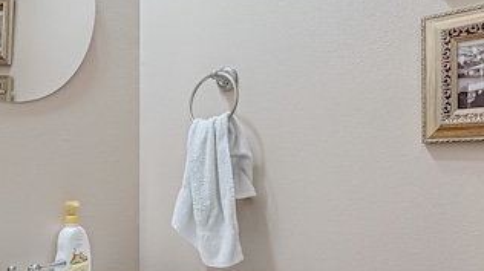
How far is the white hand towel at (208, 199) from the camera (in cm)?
95.2
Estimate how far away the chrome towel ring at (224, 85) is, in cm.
101.8
